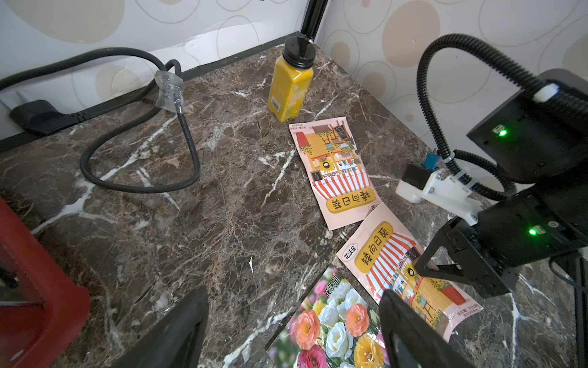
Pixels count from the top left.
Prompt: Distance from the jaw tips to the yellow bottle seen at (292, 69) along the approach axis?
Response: about 24.6cm

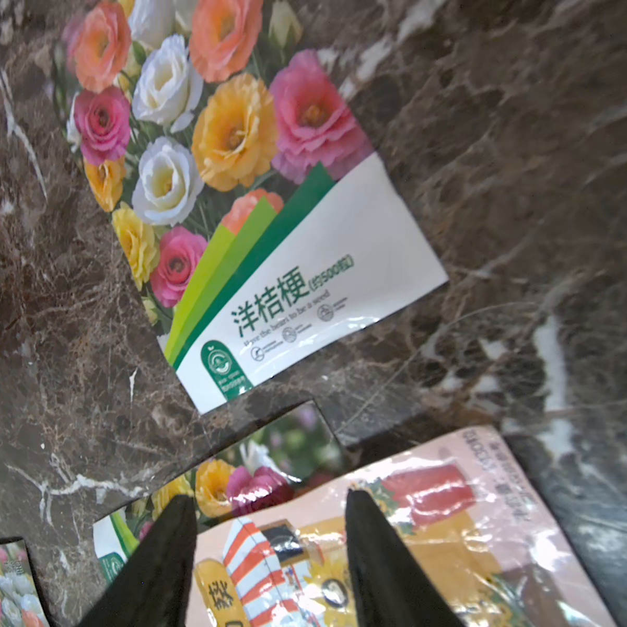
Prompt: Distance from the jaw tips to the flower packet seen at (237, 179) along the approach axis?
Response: about 8.1cm

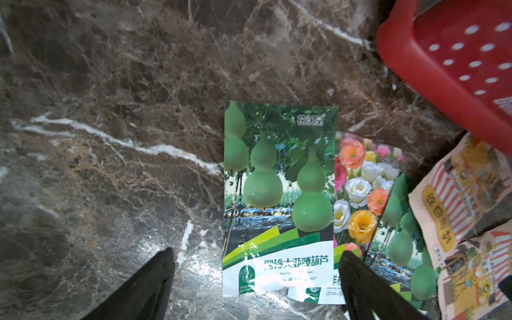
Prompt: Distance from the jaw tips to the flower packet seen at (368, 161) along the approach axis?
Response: about 11.9cm

